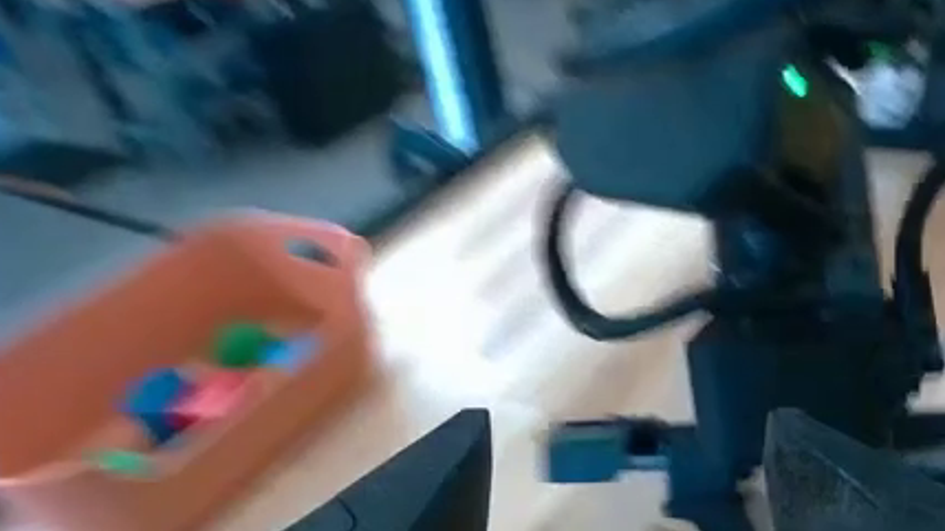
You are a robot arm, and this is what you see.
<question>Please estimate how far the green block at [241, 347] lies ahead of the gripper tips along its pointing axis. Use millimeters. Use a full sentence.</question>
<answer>The approach-axis offset between the TCP and the green block at [241, 347] is 298 millimeters.</answer>
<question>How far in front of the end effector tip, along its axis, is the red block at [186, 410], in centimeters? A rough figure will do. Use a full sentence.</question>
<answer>In the pointing direction, the distance still to close between the jaws and the red block at [186, 410] is 24 centimeters.</answer>
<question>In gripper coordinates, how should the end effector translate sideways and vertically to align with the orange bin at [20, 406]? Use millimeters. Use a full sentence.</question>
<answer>In gripper coordinates, pointing the fingers straight at the orange bin at [20, 406] calls for a shift of 302 millimeters to the left and 114 millimeters down.</answer>
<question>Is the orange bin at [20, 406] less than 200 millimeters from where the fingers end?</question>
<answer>no</answer>
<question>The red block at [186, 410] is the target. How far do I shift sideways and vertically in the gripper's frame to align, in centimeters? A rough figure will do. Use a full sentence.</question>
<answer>The sideways and vertical offset from the gripper's axis to the red block at [186, 410] is 22 centimeters to the left and 12 centimeters down.</answer>
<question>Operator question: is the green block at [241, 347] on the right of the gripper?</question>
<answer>no</answer>
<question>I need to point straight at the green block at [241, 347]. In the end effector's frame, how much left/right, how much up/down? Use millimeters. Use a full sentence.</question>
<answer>The in-plane displacement from the gripper axis to the green block at [241, 347] amounts to 209 millimeters to the left and 104 millimeters down.</answer>
